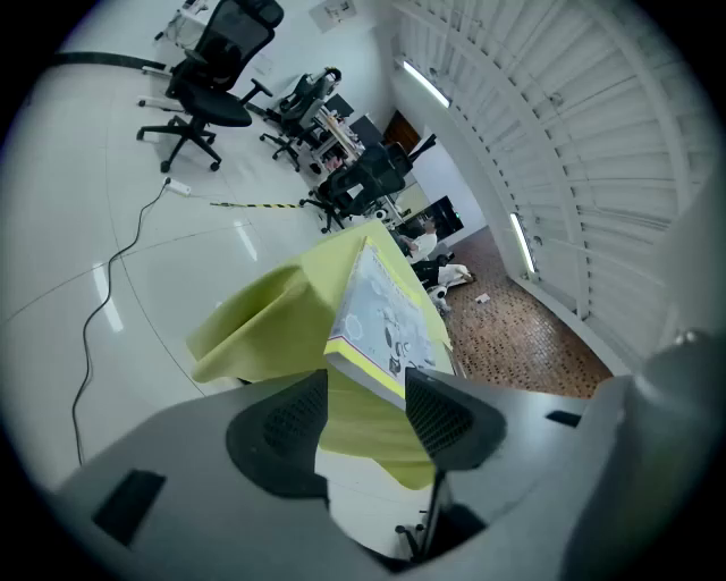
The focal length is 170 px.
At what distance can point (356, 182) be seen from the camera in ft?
5.08

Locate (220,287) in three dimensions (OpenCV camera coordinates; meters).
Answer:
(-0.670, -0.004, 0.656)

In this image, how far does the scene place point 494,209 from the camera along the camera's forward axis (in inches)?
124.46

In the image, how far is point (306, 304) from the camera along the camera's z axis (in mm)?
158

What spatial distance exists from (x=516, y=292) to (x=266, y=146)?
5.15 metres

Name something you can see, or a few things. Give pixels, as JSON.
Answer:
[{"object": "white book", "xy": [383, 320]}]

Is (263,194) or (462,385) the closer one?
(462,385)

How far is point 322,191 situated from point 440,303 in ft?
11.94

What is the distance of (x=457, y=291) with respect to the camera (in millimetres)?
4571

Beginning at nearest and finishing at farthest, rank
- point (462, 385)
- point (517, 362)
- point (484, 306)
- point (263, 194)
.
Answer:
1. point (462, 385)
2. point (263, 194)
3. point (517, 362)
4. point (484, 306)

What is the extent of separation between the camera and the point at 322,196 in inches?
73.05

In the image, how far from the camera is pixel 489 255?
4.89 metres

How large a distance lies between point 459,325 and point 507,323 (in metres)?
1.02

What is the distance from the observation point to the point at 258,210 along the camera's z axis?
107.1 cm

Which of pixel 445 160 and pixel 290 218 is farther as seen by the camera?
pixel 445 160

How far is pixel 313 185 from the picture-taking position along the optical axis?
2158 millimetres

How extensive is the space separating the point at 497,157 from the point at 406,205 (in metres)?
3.17

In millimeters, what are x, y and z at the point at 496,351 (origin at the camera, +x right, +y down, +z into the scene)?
(2250, 1080, 2438)
